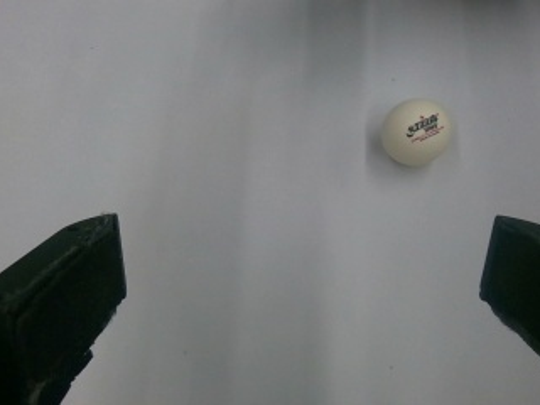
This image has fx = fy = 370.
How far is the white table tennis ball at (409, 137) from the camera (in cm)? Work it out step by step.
Physical span ≈ 3.8 cm
Edge pixels: (391, 156), (441, 106)
Span in the image = √((441 − 391)² + (156 − 106)²) = 71 px
Distance from the camera = focal length × physical span / span in the image = 370 × 3.8 / 71 = 19.8 cm
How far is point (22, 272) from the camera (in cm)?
6.0
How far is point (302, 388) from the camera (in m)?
0.214
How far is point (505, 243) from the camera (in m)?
0.081
